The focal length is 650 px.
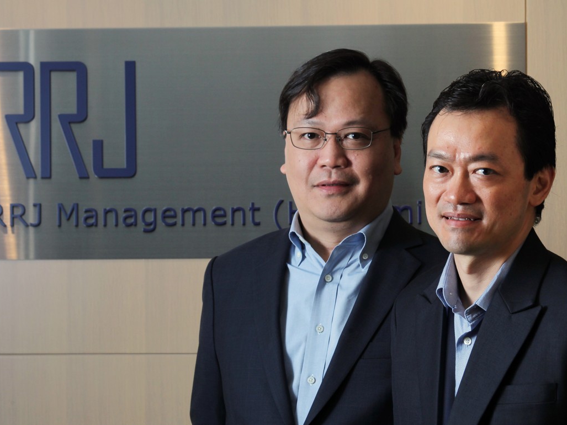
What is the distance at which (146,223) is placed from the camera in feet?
8.62

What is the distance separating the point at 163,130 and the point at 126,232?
1.44 feet

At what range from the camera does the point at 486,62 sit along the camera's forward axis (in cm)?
262

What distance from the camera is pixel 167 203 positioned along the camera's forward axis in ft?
8.63

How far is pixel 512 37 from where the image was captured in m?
2.62

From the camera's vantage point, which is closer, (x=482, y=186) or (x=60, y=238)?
(x=482, y=186)

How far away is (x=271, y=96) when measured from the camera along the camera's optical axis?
2636 mm

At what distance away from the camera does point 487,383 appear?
4.09 ft

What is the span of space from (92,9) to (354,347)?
180cm

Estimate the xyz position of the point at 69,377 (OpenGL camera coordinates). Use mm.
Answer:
(-862, -667, -2613)

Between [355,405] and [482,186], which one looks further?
[355,405]

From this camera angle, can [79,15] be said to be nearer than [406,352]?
No

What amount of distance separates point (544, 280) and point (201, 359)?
1.00 meters

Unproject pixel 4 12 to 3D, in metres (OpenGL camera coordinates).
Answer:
(-1.13, 0.81, -2.62)

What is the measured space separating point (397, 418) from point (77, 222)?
1.63 meters

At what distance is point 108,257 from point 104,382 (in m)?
0.50

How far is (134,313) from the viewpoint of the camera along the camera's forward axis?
262 cm

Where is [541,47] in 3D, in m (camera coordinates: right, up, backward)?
(1.03, 0.66, -2.62)

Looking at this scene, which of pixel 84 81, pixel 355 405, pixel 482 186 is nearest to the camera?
pixel 482 186

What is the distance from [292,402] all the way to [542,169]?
0.82 m

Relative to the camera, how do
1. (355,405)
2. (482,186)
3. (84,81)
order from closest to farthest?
1. (482,186)
2. (355,405)
3. (84,81)

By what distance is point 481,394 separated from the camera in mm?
1244

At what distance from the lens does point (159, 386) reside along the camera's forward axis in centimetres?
262
